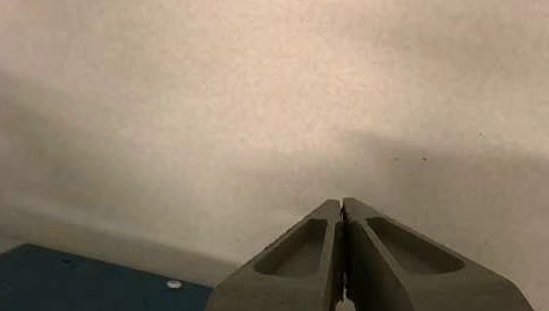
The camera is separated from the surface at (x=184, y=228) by 22 cm.
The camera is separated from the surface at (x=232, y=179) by 22 cm.
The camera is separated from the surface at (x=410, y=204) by 20 cm.
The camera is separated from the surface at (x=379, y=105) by 20 cm.
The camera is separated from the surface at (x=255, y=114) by 21 cm.
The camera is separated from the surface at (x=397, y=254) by 10 cm.
